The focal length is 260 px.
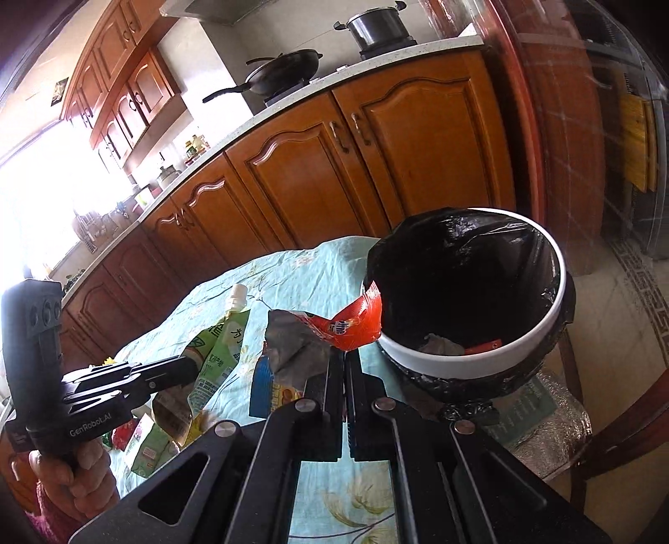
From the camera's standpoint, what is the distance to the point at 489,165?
0.614 m

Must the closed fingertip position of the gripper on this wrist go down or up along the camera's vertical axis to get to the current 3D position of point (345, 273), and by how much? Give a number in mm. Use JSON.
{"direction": "up", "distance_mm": 54}

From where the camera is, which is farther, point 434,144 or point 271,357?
point 434,144

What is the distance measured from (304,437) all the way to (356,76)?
78.1 centimetres

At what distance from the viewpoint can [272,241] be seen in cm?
104.9

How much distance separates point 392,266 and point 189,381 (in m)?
0.226

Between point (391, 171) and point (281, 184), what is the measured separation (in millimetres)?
386

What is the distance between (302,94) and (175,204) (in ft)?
2.750

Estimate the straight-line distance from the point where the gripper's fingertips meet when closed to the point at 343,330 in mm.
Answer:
16

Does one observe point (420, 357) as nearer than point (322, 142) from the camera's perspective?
Yes

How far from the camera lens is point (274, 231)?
100.8 centimetres

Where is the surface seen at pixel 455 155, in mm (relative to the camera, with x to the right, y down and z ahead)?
(340, -387, 631)

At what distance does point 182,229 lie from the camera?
1132mm

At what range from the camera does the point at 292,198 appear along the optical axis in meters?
0.884

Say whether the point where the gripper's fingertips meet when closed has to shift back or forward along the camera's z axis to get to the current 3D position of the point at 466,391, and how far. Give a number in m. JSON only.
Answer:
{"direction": "forward", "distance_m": 0.039}

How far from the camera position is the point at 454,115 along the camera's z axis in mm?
547

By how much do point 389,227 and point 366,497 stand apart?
83.2 centimetres

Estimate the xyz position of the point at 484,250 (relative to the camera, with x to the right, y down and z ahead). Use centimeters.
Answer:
(17.3, -4.3, 27.0)

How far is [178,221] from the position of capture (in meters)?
1.103

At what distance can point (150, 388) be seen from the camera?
0.130 meters

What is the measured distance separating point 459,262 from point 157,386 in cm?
33.5

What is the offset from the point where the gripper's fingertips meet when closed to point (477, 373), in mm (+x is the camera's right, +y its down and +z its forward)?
(96, 25, 28)

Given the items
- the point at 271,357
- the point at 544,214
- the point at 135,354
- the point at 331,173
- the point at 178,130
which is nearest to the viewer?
the point at 271,357

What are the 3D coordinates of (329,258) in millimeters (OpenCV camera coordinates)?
(-15, -43, 384)

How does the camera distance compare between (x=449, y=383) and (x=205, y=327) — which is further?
(x=205, y=327)

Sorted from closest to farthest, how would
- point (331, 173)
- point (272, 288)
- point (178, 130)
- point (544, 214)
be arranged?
1. point (272, 288)
2. point (544, 214)
3. point (331, 173)
4. point (178, 130)

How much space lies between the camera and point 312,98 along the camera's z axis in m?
0.604
